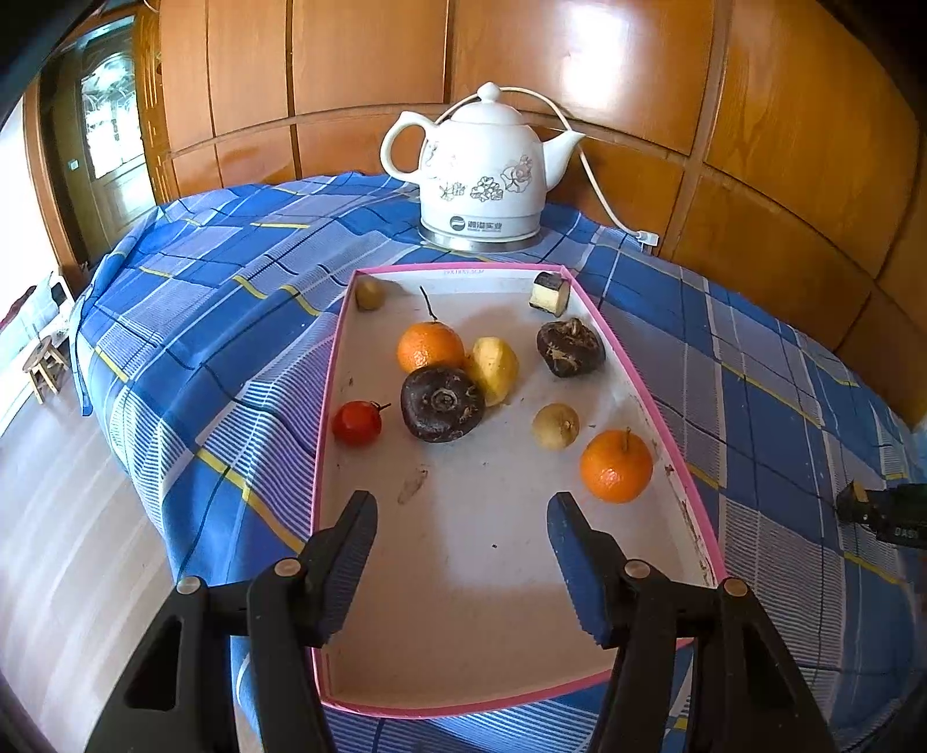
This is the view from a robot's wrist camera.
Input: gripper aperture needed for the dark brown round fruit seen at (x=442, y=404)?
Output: Around 46 millimetres
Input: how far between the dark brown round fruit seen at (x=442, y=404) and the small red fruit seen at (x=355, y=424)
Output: Around 48 millimetres
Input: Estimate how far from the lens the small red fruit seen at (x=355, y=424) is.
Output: Around 184 millimetres
